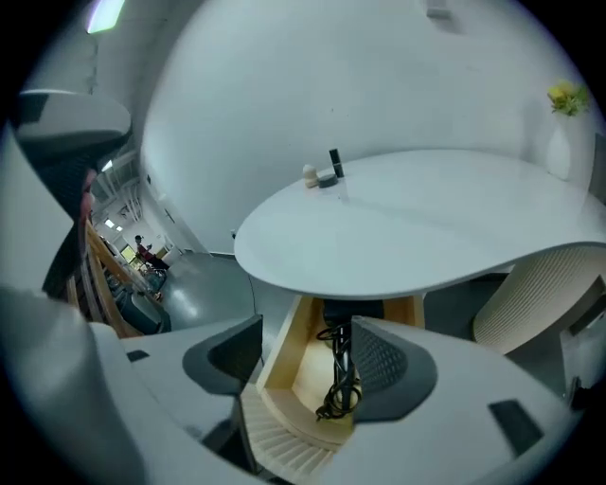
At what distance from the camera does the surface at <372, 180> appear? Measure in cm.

26.9

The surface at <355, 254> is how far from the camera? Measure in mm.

130

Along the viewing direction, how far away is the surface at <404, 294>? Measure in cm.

8.9

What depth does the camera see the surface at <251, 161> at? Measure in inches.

29.2

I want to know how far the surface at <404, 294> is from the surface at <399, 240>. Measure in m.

0.057

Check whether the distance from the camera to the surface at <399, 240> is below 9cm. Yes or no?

No.

